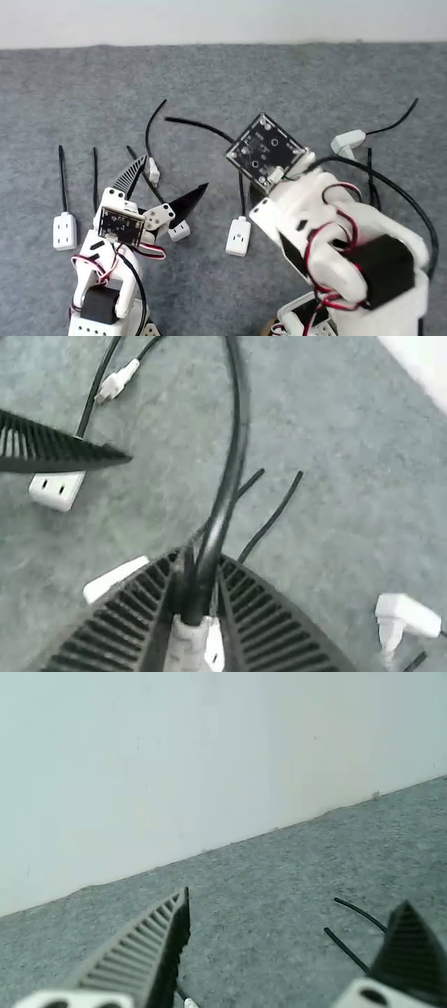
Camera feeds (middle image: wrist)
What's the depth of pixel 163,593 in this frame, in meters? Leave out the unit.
0.110
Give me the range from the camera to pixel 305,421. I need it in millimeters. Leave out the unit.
402
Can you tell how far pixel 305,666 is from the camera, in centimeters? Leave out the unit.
8.8
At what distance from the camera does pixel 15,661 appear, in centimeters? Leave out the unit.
28.9
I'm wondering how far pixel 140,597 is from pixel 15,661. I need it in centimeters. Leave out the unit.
23.0
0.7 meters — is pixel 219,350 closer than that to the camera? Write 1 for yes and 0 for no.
1
